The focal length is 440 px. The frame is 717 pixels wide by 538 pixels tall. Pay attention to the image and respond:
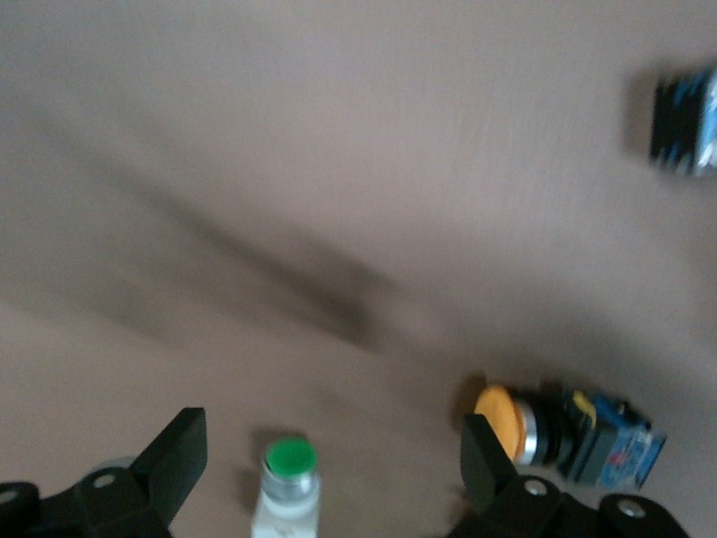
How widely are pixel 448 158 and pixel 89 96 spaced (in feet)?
0.478

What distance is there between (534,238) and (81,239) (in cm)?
20.1

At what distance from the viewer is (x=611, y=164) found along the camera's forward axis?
0.598 feet

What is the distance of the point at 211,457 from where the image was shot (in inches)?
9.16

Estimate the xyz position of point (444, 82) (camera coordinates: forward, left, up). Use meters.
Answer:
(0.170, -0.032, 0.075)

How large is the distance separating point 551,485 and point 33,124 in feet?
0.725

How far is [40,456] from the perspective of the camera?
23.0cm

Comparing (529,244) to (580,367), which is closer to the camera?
(529,244)

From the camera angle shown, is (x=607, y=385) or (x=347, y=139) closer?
(x=347, y=139)

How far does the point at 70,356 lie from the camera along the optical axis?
209mm

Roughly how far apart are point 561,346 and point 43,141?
24.8cm

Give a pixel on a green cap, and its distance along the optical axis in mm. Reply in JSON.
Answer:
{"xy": [291, 455], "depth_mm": 212}

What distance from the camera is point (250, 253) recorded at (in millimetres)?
193

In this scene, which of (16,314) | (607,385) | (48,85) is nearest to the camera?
(48,85)

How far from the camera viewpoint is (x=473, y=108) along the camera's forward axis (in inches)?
6.84

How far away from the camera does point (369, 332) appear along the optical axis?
20.8 cm

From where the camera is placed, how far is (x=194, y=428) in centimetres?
14.0

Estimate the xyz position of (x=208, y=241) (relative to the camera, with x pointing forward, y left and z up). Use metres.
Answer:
(0.191, 0.067, 0.014)
